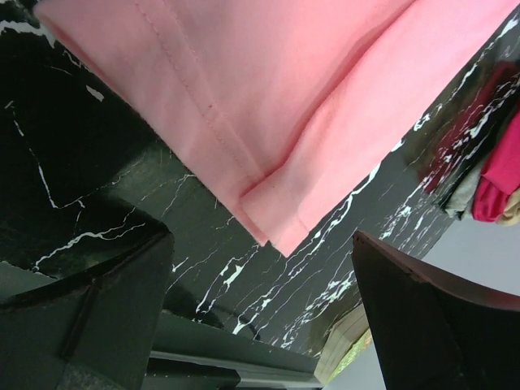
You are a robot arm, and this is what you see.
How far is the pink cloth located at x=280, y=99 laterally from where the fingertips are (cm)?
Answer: right 0.9
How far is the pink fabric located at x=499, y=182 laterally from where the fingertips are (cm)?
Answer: right 31.8
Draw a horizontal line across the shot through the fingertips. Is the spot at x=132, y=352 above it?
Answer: no
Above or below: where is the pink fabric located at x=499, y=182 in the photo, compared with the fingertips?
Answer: above
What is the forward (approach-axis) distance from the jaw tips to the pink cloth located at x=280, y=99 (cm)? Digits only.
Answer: 4.0
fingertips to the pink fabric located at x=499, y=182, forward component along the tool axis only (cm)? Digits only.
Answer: 20.5
